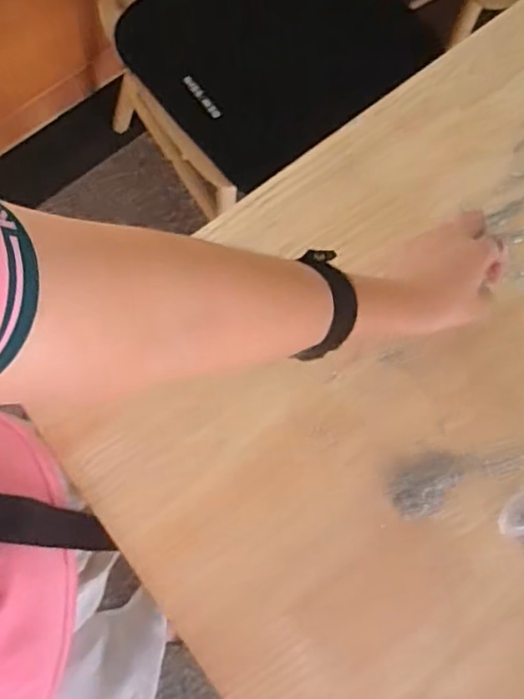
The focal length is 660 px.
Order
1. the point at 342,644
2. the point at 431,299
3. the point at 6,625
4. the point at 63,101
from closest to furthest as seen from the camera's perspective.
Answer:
1. the point at 6,625
2. the point at 431,299
3. the point at 342,644
4. the point at 63,101

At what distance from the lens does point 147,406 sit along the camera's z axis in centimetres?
56.3

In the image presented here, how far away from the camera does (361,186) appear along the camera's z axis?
0.600m

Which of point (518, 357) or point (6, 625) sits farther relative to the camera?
point (518, 357)

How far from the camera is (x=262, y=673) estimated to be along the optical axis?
54.7cm

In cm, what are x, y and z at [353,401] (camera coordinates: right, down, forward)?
(7.8, 4.4, 56.9)

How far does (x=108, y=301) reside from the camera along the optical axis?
30.6 cm

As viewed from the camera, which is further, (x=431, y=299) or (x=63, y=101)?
(x=63, y=101)

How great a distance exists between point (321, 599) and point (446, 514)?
0.409ft

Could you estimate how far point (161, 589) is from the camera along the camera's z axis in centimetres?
54.8

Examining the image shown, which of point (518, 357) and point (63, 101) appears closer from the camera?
point (518, 357)

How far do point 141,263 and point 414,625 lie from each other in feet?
1.299

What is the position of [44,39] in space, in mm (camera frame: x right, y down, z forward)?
(-402, -573, 1169)

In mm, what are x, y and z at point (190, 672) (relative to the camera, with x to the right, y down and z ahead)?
(-127, 568, 1198)

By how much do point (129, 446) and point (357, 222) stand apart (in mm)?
285

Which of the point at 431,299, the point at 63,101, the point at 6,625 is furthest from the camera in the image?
the point at 63,101

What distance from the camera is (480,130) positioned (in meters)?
0.607

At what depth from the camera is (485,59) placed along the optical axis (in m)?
0.617

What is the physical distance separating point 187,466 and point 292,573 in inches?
4.85

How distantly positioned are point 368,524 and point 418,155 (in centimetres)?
33.4

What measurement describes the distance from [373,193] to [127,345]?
35.7cm

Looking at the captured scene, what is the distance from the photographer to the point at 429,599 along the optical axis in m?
0.552

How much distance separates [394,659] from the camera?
0.548m
